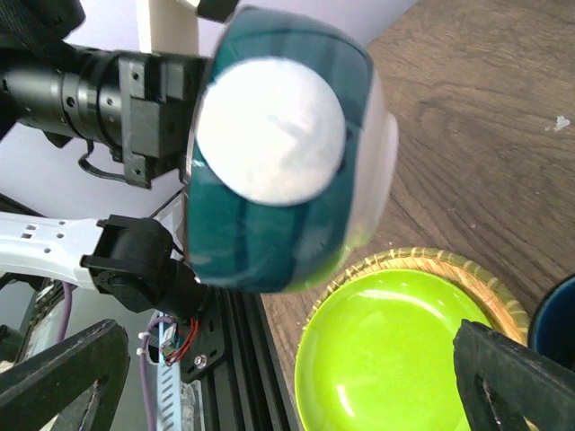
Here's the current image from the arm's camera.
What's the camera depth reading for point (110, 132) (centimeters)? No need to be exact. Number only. 20
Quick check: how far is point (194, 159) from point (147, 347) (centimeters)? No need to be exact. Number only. 44
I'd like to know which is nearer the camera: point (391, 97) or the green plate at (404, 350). green plate at (404, 350)
